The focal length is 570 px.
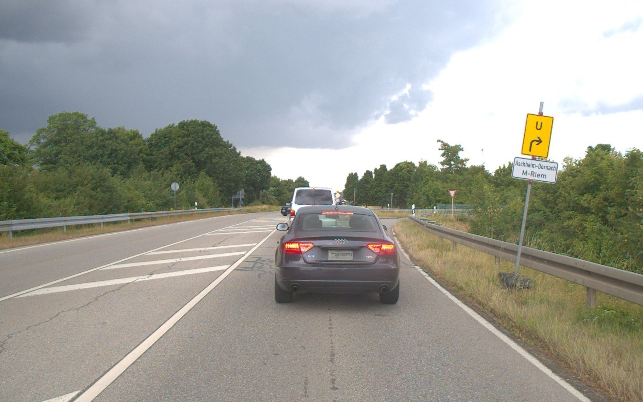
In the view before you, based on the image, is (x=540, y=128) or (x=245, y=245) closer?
(x=540, y=128)

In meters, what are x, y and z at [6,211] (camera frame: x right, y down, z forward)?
(-11.58, 0.37, 20.96)

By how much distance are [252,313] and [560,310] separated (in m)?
3.92

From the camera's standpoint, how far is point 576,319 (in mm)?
6371

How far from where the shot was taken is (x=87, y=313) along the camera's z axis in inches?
295

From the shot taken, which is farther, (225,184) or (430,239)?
(225,184)

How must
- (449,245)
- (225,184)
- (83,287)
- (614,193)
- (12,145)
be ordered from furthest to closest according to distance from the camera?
(225,184), (12,145), (614,193), (449,245), (83,287)

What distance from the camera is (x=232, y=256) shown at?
15132 millimetres

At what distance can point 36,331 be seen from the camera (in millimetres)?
6407

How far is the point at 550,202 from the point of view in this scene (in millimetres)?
33621

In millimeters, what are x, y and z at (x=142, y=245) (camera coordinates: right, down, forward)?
(-5794, 1374, 18371)

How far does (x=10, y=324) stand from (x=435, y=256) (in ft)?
31.7

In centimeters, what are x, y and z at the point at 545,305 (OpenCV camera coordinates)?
(282, 125, 710)

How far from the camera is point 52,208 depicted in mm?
25883

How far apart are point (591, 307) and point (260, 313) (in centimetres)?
416

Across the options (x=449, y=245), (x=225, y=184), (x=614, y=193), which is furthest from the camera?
(x=225, y=184)

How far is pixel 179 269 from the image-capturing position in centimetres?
1220

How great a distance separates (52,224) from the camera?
67.2 ft

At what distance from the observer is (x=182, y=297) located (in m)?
8.67

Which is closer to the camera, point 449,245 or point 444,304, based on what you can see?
point 444,304

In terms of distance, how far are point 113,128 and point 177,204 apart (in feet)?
140

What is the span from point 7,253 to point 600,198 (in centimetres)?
2548

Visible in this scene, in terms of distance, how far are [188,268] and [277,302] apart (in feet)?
14.7
